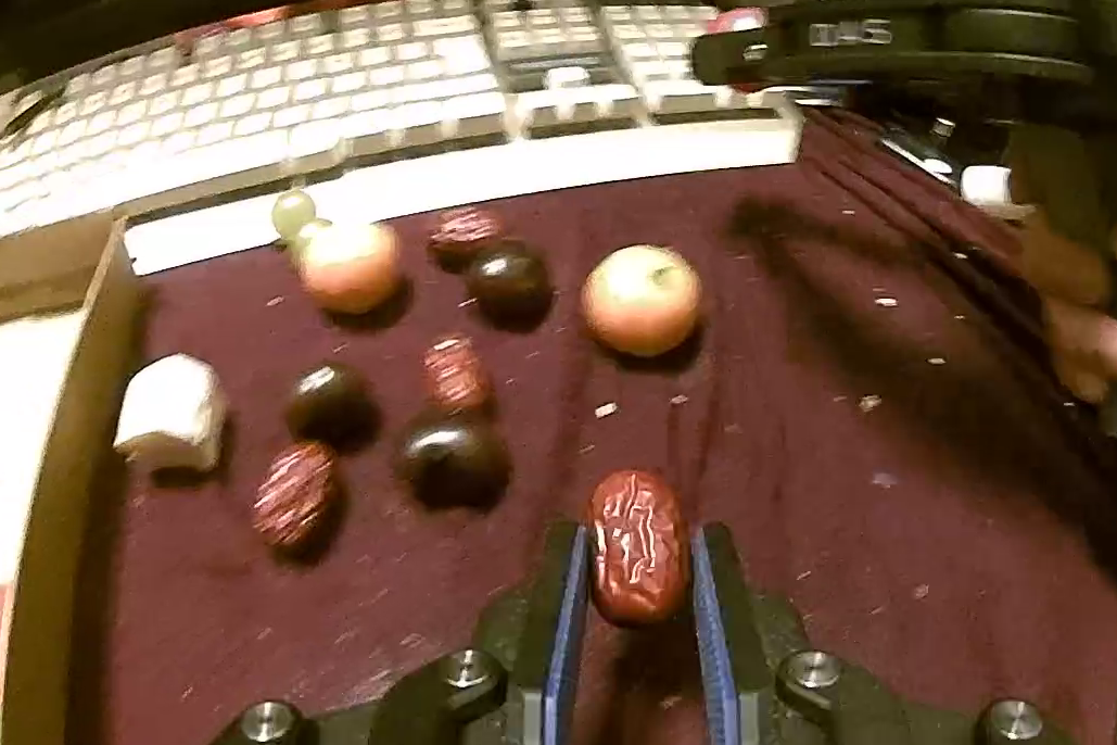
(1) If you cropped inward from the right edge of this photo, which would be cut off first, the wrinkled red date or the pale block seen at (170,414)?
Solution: the wrinkled red date
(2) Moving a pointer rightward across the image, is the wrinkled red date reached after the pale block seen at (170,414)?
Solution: yes
